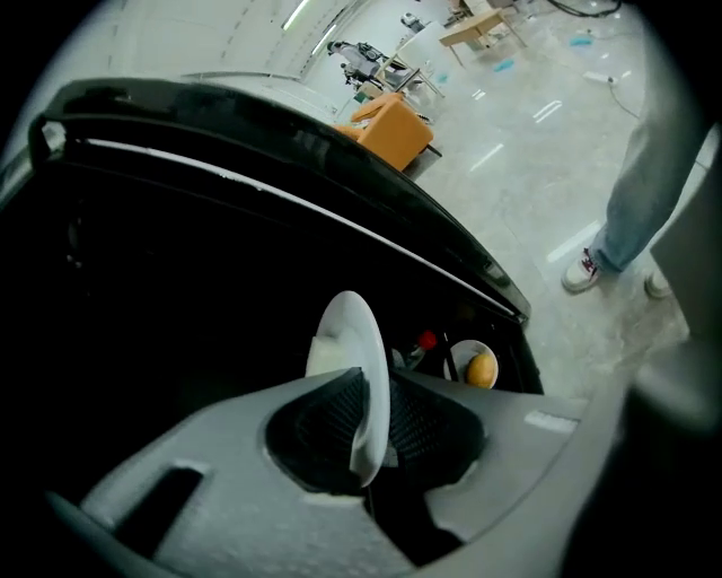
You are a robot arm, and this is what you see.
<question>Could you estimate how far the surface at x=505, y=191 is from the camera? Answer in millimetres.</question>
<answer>630 millimetres, roughly.</answer>
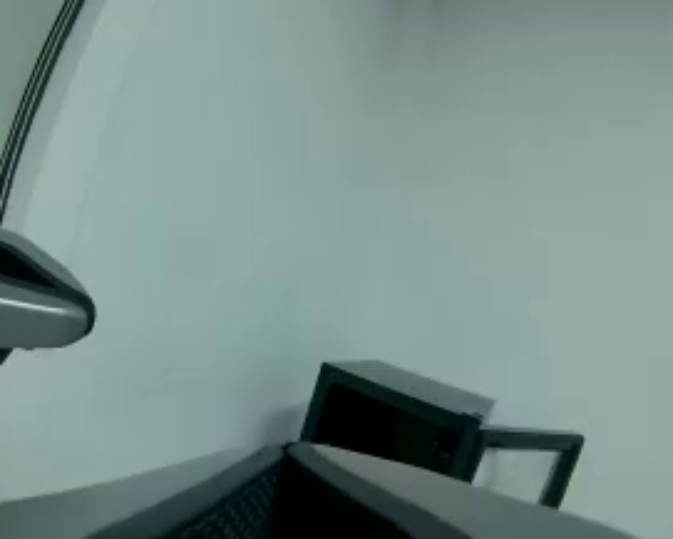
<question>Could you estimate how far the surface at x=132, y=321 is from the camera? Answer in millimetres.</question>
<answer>796 millimetres, roughly.</answer>
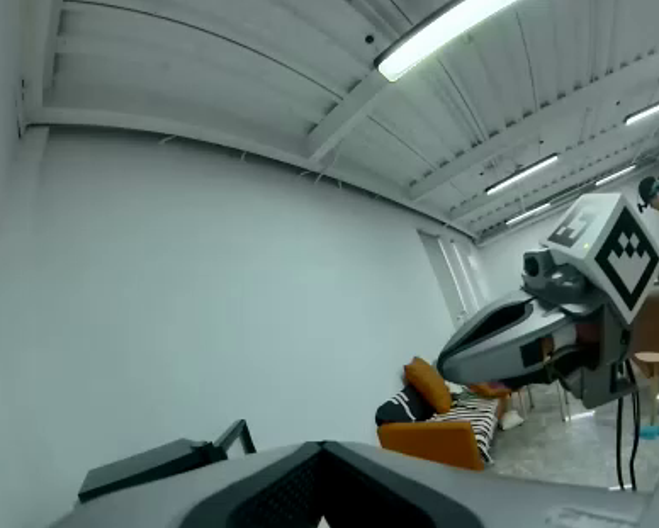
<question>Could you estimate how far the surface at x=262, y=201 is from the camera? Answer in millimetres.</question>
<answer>1920 millimetres, roughly.</answer>
